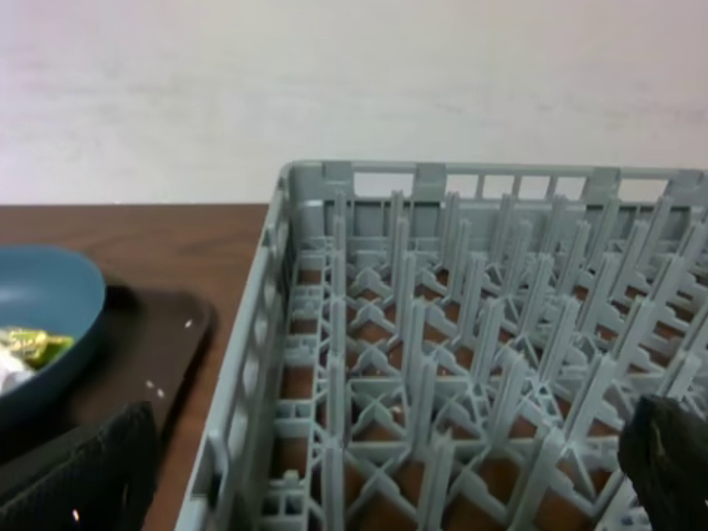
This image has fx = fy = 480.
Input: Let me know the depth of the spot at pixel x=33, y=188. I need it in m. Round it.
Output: 0.59
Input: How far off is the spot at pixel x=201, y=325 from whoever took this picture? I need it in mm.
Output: 421
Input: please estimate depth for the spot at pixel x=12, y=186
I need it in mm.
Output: 593
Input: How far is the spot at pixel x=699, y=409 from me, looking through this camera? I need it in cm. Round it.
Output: 34
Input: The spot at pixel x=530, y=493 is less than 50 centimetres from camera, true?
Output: yes
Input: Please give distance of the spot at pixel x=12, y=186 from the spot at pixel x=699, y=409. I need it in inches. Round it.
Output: 29
